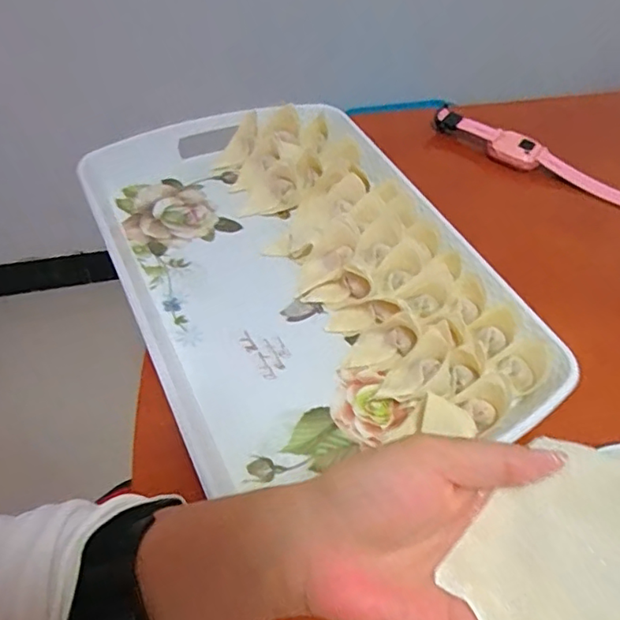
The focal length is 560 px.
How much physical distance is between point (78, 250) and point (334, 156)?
1107 millimetres

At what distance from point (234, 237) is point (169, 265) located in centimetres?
5.9

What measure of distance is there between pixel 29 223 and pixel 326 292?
1103 millimetres

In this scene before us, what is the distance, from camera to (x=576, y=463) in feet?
0.784

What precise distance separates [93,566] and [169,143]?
37.1 centimetres

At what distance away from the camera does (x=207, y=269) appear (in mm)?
438

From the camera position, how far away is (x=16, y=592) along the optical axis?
0.250 m

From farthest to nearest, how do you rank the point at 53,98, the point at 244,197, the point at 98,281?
the point at 98,281, the point at 53,98, the point at 244,197

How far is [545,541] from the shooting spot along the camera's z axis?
0.226 m

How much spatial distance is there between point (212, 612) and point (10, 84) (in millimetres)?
843

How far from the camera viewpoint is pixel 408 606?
0.711 ft

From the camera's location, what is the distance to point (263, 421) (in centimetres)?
35.3

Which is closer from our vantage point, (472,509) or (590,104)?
(472,509)

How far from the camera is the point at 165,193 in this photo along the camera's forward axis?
49.0 centimetres

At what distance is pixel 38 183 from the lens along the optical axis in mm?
1133

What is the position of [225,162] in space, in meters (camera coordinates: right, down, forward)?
(-0.079, -0.137, 0.520)

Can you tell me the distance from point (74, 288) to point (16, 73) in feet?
2.722

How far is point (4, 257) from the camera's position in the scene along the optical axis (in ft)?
4.575

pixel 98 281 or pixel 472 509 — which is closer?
pixel 472 509

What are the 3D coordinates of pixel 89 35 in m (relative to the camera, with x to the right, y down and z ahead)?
(-0.283, -0.352, 0.713)

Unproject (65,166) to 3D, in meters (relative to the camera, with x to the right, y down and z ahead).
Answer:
(-0.481, -0.282, 1.089)

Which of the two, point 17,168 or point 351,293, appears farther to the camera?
point 17,168

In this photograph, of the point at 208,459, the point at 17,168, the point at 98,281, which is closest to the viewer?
the point at 208,459
